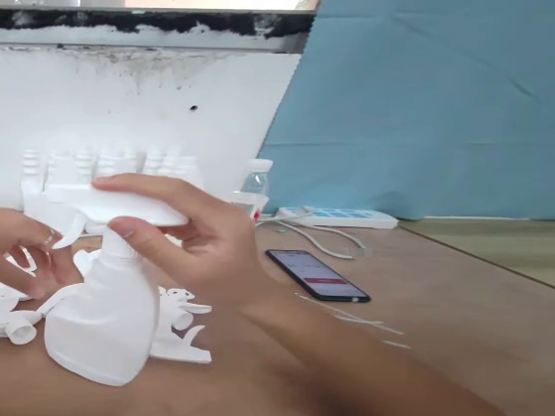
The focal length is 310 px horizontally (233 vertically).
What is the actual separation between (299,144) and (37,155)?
21.83 inches

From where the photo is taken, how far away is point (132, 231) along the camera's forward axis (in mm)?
168

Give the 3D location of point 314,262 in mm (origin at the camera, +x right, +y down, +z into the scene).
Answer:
(60, 123, 676)

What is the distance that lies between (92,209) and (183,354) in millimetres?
258

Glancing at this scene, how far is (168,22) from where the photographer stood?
614mm

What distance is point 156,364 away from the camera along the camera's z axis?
1.055 ft

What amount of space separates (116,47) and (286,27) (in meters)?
0.301

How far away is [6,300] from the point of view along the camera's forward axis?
0.291m

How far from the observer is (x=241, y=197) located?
1.847ft

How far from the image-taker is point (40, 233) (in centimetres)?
17.7

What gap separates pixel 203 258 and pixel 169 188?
5.6 cm

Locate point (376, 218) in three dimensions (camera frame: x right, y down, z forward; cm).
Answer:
(19.4, 3.7, 98.8)

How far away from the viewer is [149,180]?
174mm

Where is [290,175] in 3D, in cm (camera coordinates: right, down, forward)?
(2.7, -9.8, 89.9)

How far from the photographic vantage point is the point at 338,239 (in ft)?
2.721

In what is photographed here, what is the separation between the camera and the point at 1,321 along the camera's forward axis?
0.839 ft
